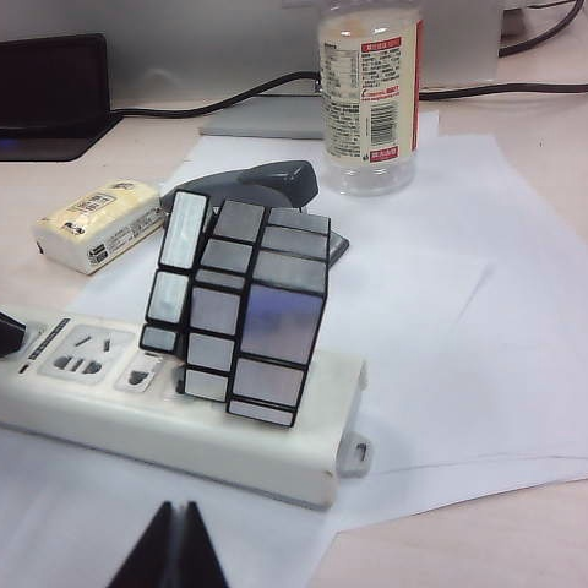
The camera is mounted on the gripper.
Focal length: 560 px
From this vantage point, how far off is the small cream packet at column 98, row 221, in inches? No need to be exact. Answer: 15 in.
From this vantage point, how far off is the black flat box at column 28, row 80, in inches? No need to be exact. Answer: 25 in.
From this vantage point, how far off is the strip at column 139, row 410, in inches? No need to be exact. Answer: 9 in.
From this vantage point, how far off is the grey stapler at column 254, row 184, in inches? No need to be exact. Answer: 13 in.
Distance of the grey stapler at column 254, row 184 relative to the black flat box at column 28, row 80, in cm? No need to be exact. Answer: 41 cm.
